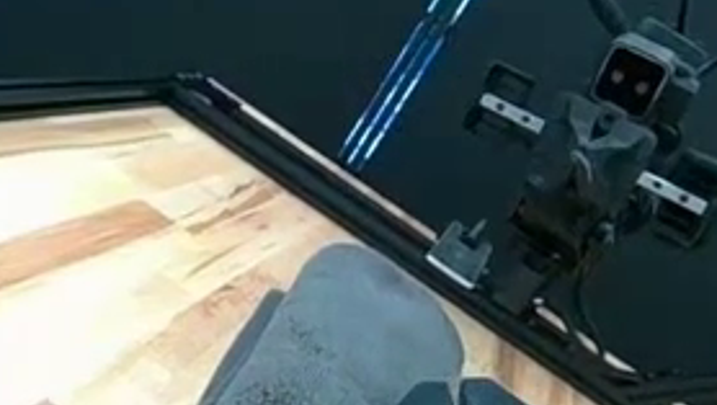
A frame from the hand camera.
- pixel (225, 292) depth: 21.0 inches
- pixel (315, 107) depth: 66.6 inches
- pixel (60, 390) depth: 14.2 inches
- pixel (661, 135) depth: 24.1 inches
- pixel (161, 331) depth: 17.7 inches
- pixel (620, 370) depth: 31.4 inches
